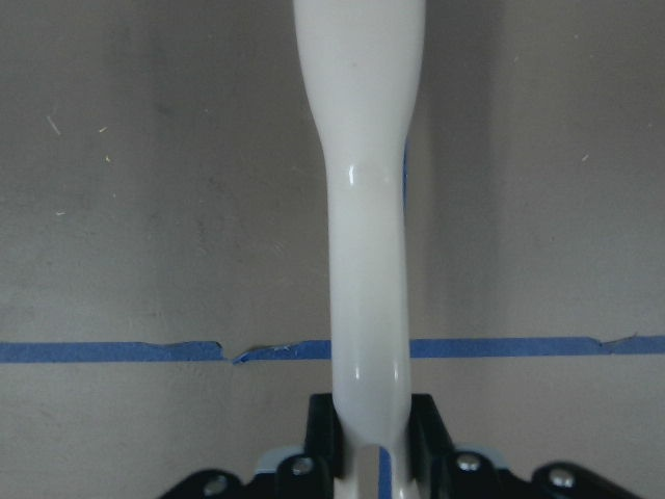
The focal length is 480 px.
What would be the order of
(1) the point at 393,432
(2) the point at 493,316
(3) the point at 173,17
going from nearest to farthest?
(1) the point at 393,432 → (3) the point at 173,17 → (2) the point at 493,316

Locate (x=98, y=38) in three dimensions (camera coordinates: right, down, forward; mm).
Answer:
(-104, -94, 213)

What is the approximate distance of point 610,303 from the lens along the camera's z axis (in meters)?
0.244

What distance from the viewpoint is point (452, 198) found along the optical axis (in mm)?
232

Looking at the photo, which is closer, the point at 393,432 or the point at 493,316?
the point at 393,432

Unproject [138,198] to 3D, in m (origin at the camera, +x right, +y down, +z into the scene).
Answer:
(-0.090, -0.025, 0.224)

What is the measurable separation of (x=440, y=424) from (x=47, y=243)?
193 millimetres

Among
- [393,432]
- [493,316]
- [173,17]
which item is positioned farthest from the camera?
[493,316]

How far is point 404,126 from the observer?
0.486 feet

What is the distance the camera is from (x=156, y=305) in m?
0.231

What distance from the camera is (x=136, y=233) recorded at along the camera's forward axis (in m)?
0.226

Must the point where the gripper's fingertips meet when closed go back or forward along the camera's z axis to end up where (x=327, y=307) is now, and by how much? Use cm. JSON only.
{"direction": "forward", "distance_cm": 7.6}

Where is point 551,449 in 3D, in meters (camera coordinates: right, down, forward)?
(0.115, 0.105, 0.254)

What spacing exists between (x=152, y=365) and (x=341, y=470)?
0.443 ft

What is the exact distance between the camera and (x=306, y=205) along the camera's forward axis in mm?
229

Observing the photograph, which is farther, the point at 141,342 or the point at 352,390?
the point at 141,342

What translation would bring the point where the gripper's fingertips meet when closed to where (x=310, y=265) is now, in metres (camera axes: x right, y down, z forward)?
(-0.024, -0.051, 0.072)

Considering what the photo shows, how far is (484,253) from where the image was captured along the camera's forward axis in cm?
23.7

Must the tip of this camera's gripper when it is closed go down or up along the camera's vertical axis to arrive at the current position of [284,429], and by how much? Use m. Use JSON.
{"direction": "down", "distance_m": 0.033}

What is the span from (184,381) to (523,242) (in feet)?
0.591

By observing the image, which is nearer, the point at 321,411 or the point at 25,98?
the point at 321,411

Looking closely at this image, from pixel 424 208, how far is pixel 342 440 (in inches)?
4.99

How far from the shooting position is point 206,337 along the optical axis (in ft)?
0.770

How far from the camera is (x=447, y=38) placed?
221 mm

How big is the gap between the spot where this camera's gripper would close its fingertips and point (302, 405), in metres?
0.089

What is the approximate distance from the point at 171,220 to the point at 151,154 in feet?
0.104
